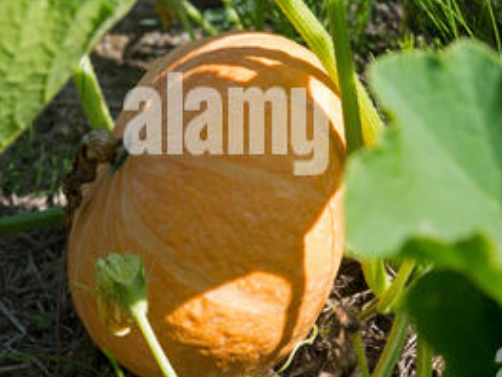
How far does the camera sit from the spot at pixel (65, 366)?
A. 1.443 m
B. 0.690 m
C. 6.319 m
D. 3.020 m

A. 1.443 m

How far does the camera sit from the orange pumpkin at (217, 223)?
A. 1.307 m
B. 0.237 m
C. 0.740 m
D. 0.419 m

A. 1.307 m

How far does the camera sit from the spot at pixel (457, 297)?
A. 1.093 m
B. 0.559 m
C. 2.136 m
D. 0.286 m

A. 1.093 m

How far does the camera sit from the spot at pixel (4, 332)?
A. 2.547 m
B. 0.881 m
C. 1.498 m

C. 1.498 m

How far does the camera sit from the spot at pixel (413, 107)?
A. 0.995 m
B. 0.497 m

A. 0.995 m

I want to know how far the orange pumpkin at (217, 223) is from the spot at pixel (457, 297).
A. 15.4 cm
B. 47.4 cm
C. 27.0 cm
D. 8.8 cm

C. 27.0 cm

